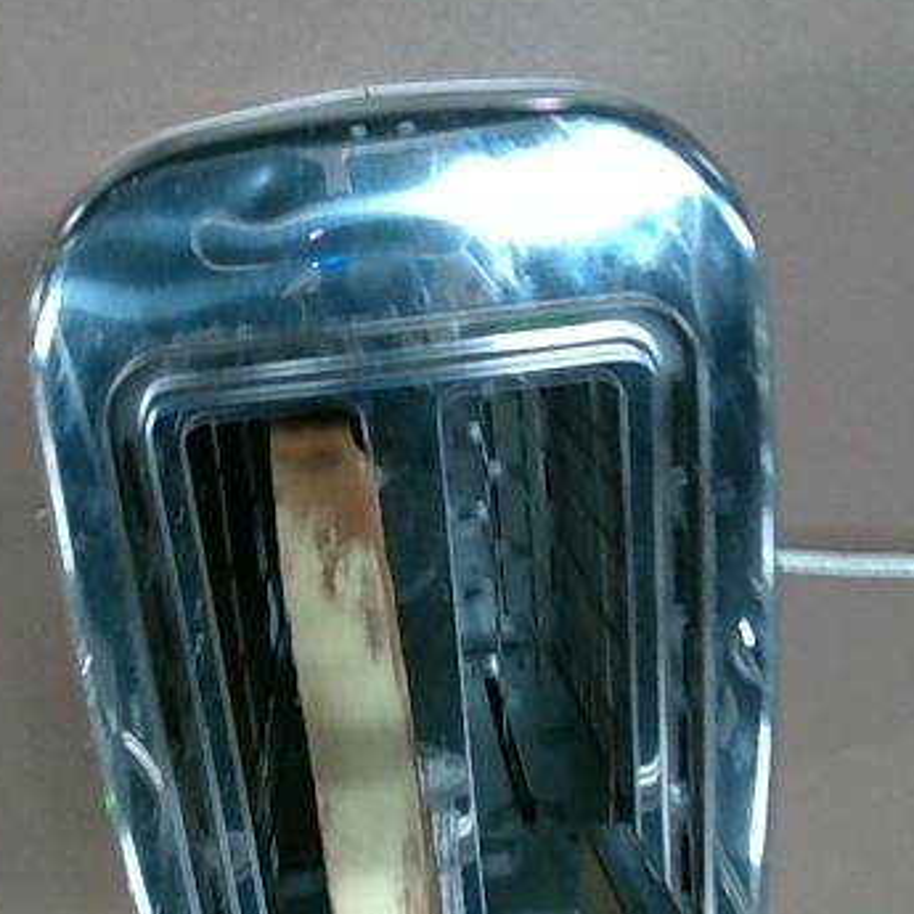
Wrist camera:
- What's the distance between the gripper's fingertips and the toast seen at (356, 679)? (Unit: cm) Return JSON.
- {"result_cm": 5.7}
